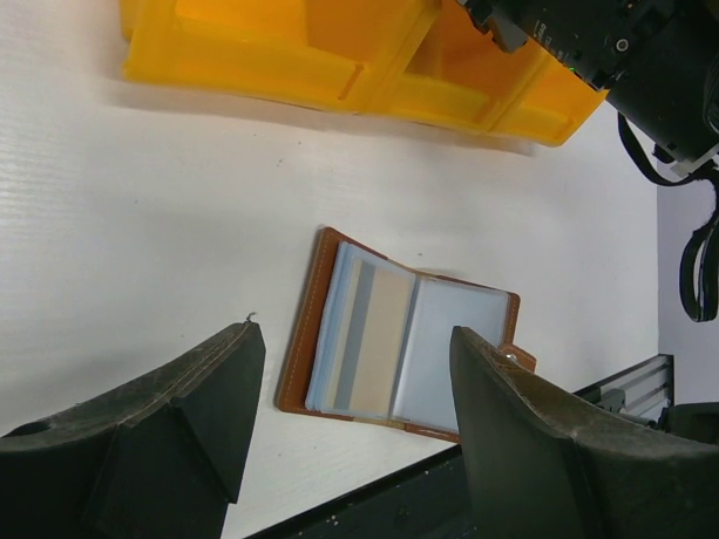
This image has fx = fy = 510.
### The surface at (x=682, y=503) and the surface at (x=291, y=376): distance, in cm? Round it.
24 cm

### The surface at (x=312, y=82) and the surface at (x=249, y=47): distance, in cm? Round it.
4 cm

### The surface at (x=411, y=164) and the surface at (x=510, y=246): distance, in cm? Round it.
14 cm

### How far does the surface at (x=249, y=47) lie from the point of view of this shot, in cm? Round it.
21 cm

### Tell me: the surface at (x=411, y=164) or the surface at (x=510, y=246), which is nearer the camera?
the surface at (x=411, y=164)

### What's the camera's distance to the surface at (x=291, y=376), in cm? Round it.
27 cm

